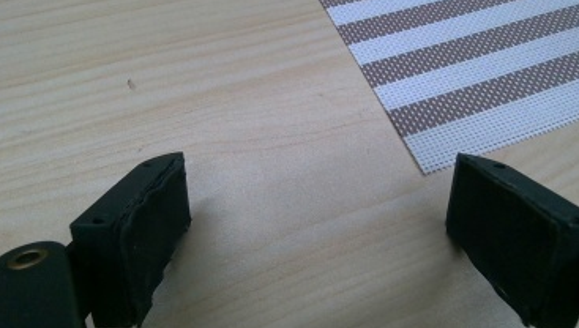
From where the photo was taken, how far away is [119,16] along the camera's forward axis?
0.144m

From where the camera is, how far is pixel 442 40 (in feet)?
0.449

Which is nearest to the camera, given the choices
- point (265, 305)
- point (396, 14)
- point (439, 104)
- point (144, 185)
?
point (144, 185)

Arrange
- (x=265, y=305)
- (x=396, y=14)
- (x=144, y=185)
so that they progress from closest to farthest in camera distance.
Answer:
(x=144, y=185), (x=265, y=305), (x=396, y=14)

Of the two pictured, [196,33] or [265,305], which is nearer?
[265,305]

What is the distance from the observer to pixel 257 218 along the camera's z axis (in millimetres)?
104

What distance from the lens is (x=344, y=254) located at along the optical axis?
99mm

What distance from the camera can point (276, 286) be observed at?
0.095m

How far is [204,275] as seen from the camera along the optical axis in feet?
0.317

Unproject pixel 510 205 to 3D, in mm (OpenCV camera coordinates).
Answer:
(44, 8, 68)

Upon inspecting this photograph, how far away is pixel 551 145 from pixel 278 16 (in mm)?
113

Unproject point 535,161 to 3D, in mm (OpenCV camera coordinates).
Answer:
(81, -1, 112)

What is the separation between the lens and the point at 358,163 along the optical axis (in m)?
0.112

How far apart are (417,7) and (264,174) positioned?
0.334 ft

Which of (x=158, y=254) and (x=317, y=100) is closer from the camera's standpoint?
(x=158, y=254)

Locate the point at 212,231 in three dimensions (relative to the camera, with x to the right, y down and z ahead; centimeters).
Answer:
(-2.3, 2.0, 10.2)

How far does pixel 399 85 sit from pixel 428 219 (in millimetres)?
51

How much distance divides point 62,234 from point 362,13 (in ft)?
0.449

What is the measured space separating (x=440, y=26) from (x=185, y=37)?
0.106m

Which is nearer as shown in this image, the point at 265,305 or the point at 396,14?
the point at 265,305

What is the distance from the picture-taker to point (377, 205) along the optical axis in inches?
4.17

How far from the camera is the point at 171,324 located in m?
0.091

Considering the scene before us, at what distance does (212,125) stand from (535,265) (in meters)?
0.097
